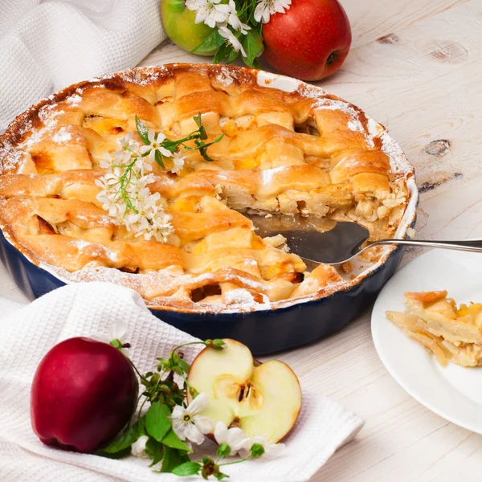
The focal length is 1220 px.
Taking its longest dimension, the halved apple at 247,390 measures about 8 cm.
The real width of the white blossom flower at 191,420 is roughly 3 cm.
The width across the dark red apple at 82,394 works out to 7 cm.
